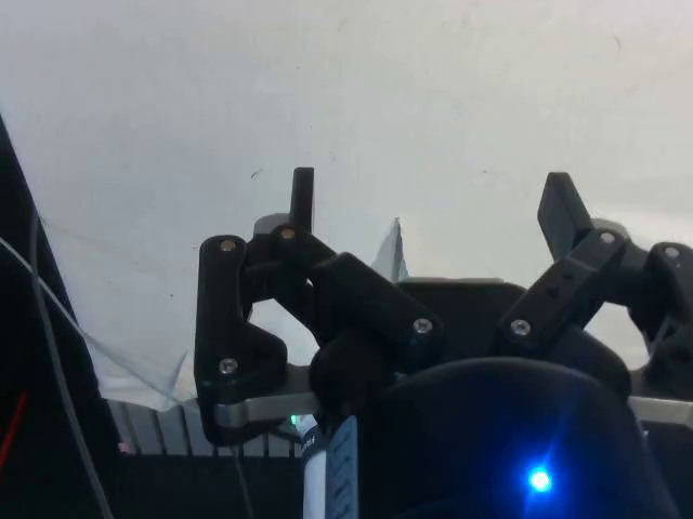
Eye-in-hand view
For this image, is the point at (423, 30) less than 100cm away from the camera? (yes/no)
Yes.
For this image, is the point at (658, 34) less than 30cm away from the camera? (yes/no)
No.
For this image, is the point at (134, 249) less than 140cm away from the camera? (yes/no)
Yes.
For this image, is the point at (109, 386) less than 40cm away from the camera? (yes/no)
No.
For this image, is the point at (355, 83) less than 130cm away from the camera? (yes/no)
Yes.
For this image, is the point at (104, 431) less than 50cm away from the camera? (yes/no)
No.
